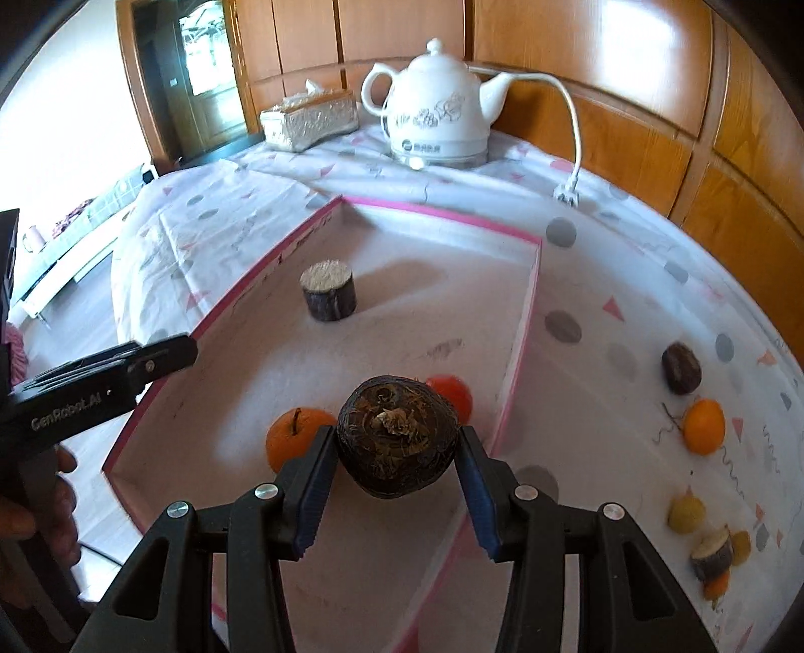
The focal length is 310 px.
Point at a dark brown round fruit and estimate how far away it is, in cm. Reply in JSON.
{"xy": [397, 435], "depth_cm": 10.0}
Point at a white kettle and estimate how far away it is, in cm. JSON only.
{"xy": [437, 111], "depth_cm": 29.5}
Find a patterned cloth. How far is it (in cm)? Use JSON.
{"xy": [603, 312], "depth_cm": 20.4}
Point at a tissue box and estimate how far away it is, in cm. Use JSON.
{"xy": [309, 121], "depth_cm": 43.5}
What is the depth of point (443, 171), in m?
0.33
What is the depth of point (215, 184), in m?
0.42
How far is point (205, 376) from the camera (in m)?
0.18
